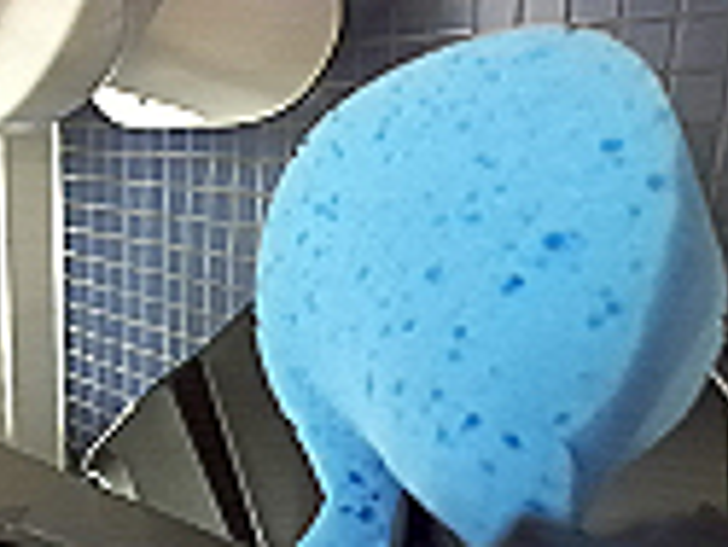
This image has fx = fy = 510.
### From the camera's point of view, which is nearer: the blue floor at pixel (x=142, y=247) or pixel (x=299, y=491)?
Pixel (x=299, y=491).

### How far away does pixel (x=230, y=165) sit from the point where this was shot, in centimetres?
Maybe 81.8 cm.

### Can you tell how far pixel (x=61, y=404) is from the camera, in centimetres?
About 114.0 cm from the camera.

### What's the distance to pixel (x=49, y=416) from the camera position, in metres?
It's about 1.118 m away.

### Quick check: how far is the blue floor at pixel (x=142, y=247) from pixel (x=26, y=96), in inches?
Just about 21.6 in.

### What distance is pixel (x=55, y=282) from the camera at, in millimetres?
Roughly 1094 mm from the viewpoint.

